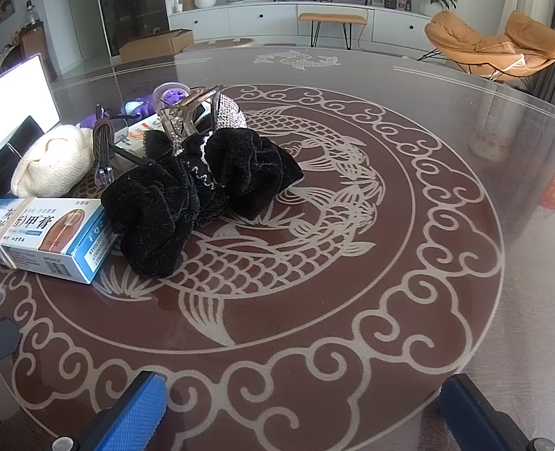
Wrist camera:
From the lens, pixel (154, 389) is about 4 inches away.
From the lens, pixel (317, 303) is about 5 inches away.
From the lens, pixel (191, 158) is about 5 inches away.
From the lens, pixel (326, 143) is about 9 inches away.
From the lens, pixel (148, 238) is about 4 inches away.
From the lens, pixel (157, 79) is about 15 inches away.
